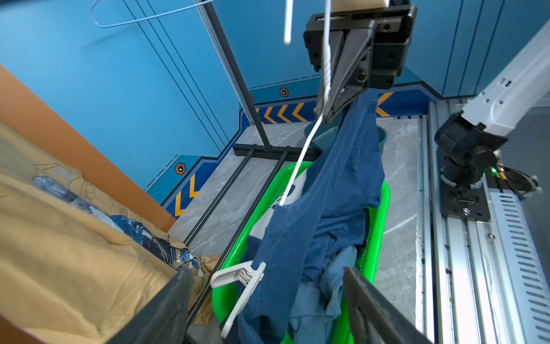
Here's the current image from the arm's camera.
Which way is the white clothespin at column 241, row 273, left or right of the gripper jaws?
left
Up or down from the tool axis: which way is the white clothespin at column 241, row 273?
down
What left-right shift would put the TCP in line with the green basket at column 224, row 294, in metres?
left: 0.086 m
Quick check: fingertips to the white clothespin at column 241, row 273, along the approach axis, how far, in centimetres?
5.1 cm
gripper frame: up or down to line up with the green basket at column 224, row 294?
down
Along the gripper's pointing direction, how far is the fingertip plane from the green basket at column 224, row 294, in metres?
0.166 m
